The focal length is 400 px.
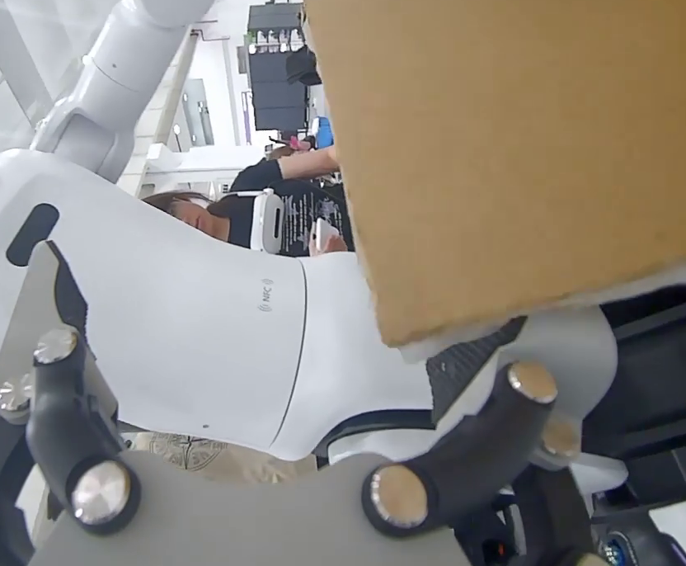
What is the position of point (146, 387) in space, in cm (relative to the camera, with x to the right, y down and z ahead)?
(-17.5, 9.5, 34.1)

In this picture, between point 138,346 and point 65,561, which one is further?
point 138,346

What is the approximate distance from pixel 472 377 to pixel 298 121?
19.413 ft

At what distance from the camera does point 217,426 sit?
0.384 meters

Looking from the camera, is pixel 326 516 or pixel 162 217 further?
pixel 162 217

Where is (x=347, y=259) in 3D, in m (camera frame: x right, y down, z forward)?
(0.003, -0.027, 0.465)

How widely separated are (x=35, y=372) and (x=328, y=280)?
355 mm

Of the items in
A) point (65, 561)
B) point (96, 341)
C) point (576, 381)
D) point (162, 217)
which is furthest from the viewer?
point (162, 217)

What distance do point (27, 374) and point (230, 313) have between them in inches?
11.76

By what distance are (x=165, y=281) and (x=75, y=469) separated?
32.3cm

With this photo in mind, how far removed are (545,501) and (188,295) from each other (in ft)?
1.101

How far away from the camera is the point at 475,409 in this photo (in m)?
0.079

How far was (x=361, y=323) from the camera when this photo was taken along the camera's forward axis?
1.312ft

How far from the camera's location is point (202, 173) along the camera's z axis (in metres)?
5.921

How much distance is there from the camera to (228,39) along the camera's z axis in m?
5.359

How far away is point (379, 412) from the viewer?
0.392m

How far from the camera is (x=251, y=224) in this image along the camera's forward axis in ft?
3.306

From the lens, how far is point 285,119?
551.2 cm

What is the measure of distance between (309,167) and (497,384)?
38.79 inches

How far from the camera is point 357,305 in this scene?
0.411m

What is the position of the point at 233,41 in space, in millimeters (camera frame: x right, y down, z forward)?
(-1634, -3661, 5375)

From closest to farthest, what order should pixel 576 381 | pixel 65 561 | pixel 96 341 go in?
pixel 65 561, pixel 576 381, pixel 96 341

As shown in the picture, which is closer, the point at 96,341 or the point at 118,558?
the point at 118,558
